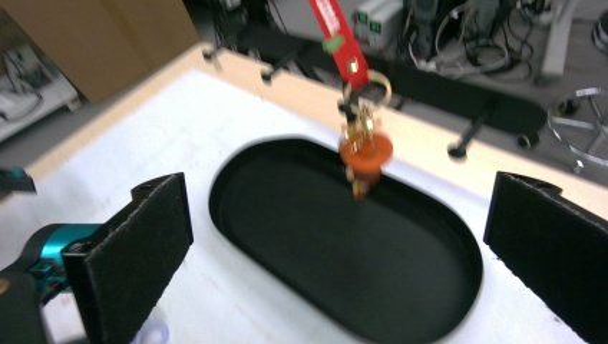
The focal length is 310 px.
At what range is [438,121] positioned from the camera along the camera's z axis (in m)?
1.199

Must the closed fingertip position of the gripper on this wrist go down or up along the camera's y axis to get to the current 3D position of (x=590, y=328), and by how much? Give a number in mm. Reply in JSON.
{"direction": "down", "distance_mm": 25}

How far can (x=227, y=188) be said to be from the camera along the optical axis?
1.276 ft

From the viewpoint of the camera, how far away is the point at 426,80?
6.89 inches

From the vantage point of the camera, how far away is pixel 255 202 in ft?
1.224

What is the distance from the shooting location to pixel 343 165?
0.366 m

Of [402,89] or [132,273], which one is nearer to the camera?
[132,273]

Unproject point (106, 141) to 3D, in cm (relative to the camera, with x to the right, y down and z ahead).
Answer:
(-32.0, -5.2, 50.4)

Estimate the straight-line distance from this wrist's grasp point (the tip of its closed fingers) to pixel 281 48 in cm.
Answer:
16.6

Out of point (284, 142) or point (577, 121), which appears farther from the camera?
point (577, 121)

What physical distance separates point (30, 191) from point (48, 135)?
1.616m

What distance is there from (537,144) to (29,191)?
1.296 m

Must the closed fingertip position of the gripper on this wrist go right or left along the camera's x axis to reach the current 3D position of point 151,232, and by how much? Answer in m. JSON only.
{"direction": "left", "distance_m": 0.044}

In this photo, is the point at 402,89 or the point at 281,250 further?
the point at 281,250

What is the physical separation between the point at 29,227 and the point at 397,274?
482 mm

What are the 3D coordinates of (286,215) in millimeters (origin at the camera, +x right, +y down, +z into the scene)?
(-19, 49, 354)

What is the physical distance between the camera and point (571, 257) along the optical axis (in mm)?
68

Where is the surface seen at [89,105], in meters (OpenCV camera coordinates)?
(-1.193, -0.378, 1.727)

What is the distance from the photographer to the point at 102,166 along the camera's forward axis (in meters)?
0.468

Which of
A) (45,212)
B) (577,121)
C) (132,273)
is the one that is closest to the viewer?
(132,273)

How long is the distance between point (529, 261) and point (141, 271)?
0.309 ft

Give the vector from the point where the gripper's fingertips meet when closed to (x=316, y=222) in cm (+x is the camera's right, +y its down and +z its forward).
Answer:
(0.6, 4.7, 22.9)

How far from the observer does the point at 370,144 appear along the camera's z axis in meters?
0.234

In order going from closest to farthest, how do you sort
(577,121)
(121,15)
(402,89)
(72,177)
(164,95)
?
(402,89) < (72,177) < (164,95) < (577,121) < (121,15)

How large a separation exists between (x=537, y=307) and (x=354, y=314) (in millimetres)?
153

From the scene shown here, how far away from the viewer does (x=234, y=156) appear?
1.264ft

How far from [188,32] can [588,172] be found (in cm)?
201.0
